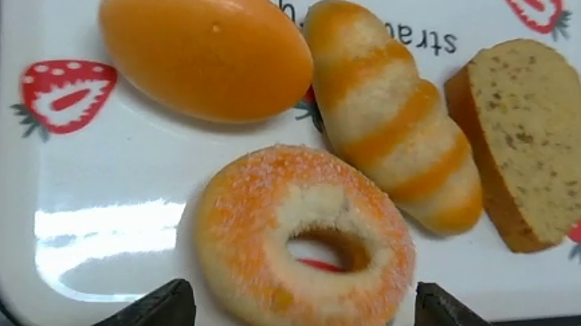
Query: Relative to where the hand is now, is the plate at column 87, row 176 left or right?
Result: I'd say left.
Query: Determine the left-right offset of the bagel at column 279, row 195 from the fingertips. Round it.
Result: 1 centimeter left, roughly.
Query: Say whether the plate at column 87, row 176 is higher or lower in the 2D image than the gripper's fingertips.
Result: In the 2D image, the plate at column 87, row 176 appears higher than the gripper's fingertips.
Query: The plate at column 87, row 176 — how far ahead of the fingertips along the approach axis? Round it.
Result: 7 centimeters more.
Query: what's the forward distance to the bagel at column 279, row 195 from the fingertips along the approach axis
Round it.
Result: I'd say 6 centimeters.
